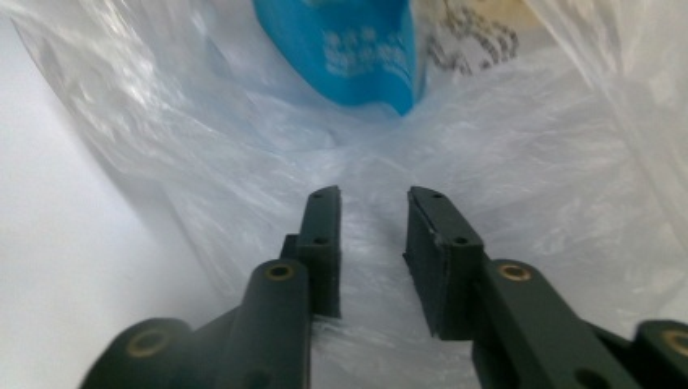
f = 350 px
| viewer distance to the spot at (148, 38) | 166 mm |
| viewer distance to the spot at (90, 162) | 151 mm |
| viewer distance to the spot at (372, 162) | 151 mm |
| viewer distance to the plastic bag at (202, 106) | 161 mm |
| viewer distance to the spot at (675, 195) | 133 mm |
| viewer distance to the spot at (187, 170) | 147 mm |
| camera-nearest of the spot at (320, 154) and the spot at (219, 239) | the spot at (219, 239) |
